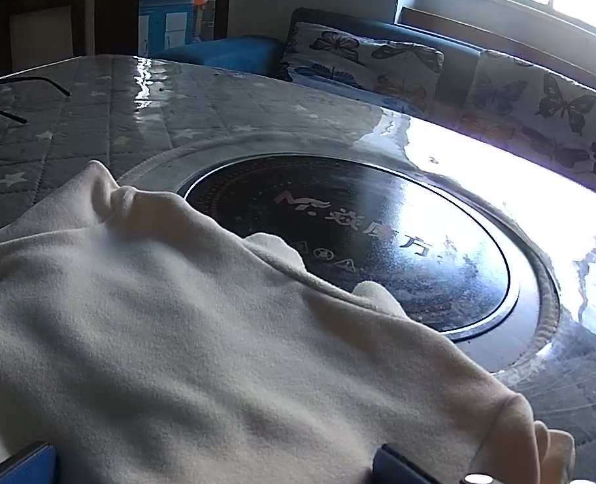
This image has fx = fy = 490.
Input: Can you tell how far the spot at pixel x=348, y=195 is from the camera? Use millimetres. Roughly is fine. Just the number.
Output: 363
Input: Calculate the distance from the spot at pixel x=231, y=113 to the spot at pixel x=521, y=280. Use millimetres. Roughly is fine. Just the number.
Output: 331
Input: Relative to the camera, is the spot at pixel x=569, y=145 nearer than the spot at pixel x=521, y=280? Yes or no?
Output: No
Input: depth of the spot at pixel x=380, y=306
Use millimetres. Roughly is fine. Just the number.
Output: 214
Input: I need to know: is the spot at pixel x=160, y=196 over 400mm from the camera? Yes or no?
Output: No
Input: Camera distance of the spot at pixel x=168, y=130? Use millimetres. Roughly is fine. Just the number.
Output: 428
Input: Could you estimate how far the spot at pixel x=231, y=113 is from the camera? Use millimetres. Roughly is fine. Just the number.
Output: 497
